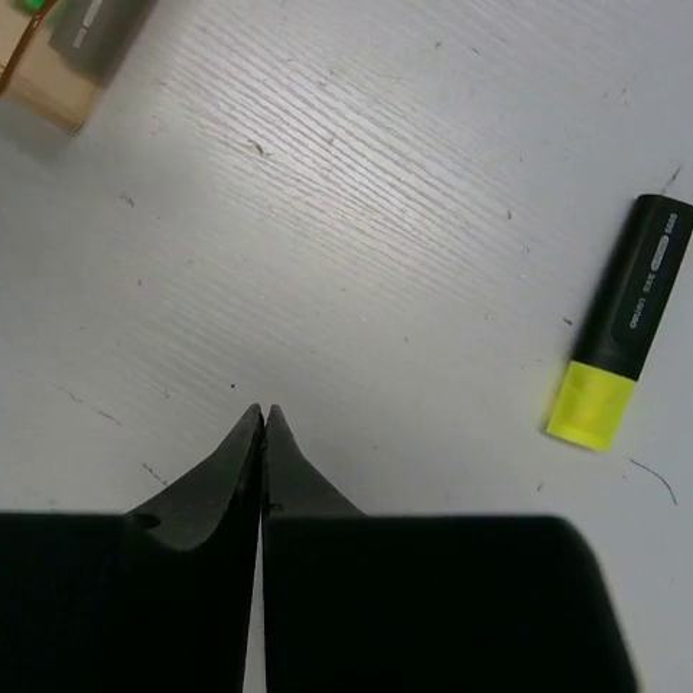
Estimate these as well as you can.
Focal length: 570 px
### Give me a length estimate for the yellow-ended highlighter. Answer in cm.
Roughly 10.3 centimetres.

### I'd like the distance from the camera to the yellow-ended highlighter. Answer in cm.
Roughly 22.5 centimetres.

